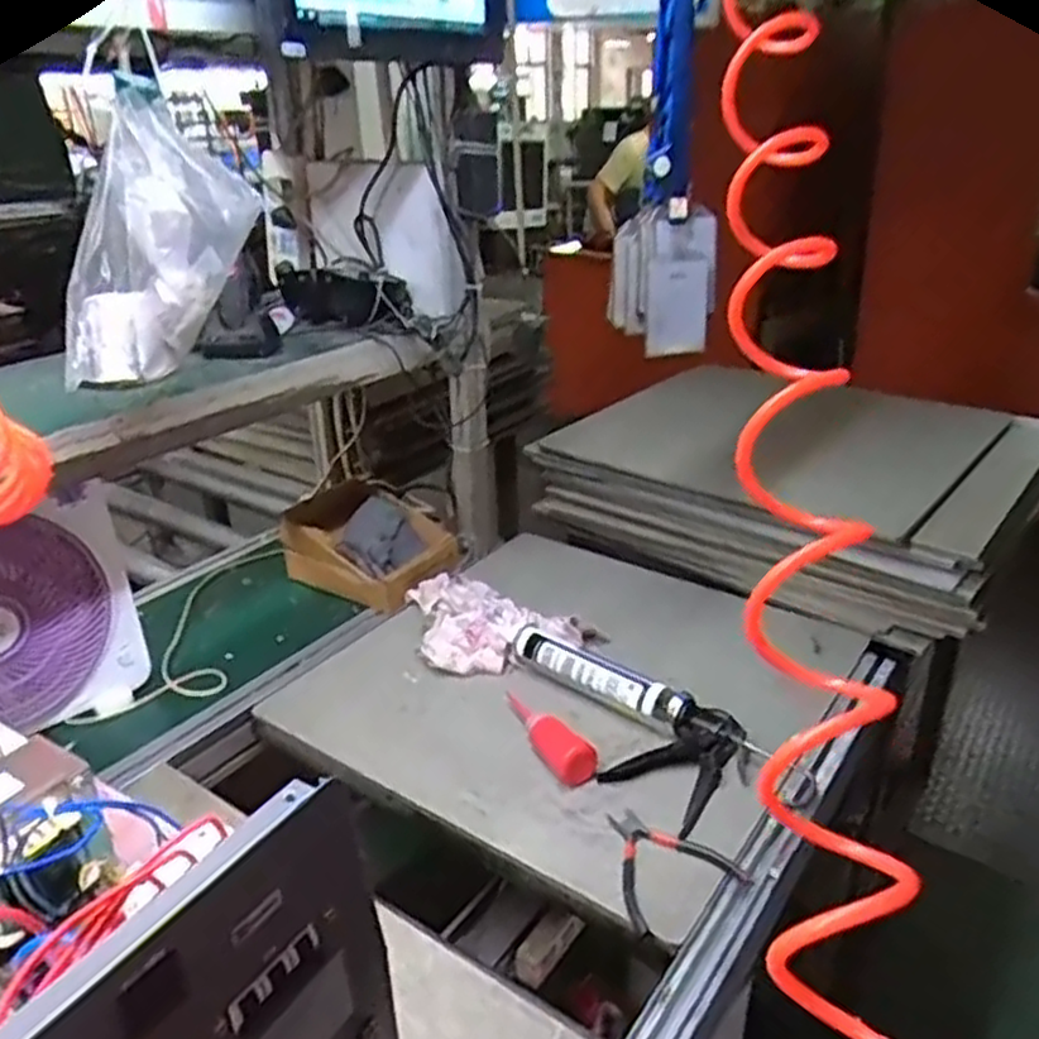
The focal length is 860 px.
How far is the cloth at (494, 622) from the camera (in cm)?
122.4
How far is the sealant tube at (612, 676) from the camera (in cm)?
108.0
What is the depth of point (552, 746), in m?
0.985
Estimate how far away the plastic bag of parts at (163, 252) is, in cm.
80.6
